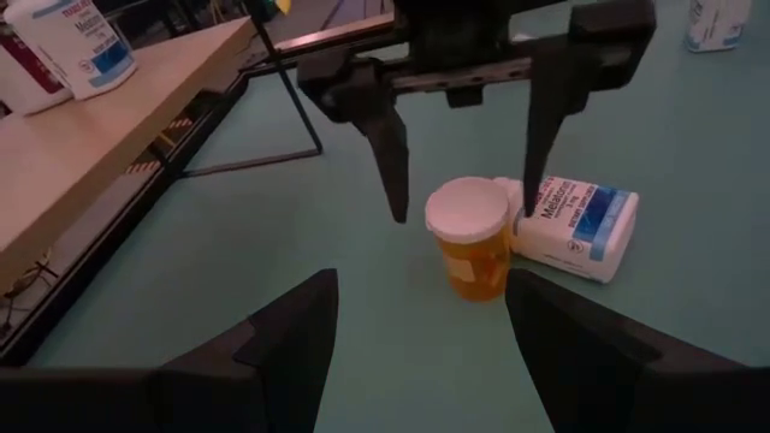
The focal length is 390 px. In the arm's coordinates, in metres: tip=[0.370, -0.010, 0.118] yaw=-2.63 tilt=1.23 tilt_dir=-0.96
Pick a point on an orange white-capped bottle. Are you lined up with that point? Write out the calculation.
Orange white-capped bottle: at (471, 238)
Spot straight below the gripper: below the picture
Error right in the picture ≈ 0.017 m
Error up in the picture ≈ 0.073 m
Picture right, in the arm's axes = (cos(yaw), sin(yaw)) = (cos(-2.63), sin(-2.63)) = (-0.872, -0.490)
Picture up, in the arm's axes = (-sin(yaw), cos(yaw)) = (0.490, -0.872)
Move = error right × picture right + error up × picture up = 0.017 × (-0.872, -0.490) + 0.073 × (0.490, -0.872) = (0.021, -0.072) m
New position = tip + move = (0.370, -0.010) + (0.021, -0.072) = (0.391, -0.082) m
Distance to move = √(0.021² + (-0.072)²) = 0.075 m
Lined up (within 0.02 m)? 0.075 ≥ 0.02, so no
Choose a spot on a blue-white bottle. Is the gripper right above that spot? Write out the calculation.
Blue-white bottle: at (575, 225)
Spot straight below the gripper: below the picture
Error right in the picture ≈ 0.075 m
Error up in the picture ≈ 0.090 m
Picture right, in the arm's axes = (cos(yaw), sin(yaw)) = (cos(-2.63), sin(-2.63)) = (-0.872, -0.490)
Picture up, in the arm's axes = (-sin(yaw), cos(yaw)) = (0.490, -0.872)
Move = error right × picture right + error up × picture up = 0.075 × (-0.872, -0.490) + 0.090 × (0.490, -0.872) = (-0.021, -0.115) m
New position = tip + move = (0.370, -0.010) + (-0.021, -0.115) = (0.349, -0.125) m
Distance to move = √((-0.021)² + (-0.115)²) = 0.117 m
Lined up (within 0.02 m)? 0.117 ≥ 0.02, so no
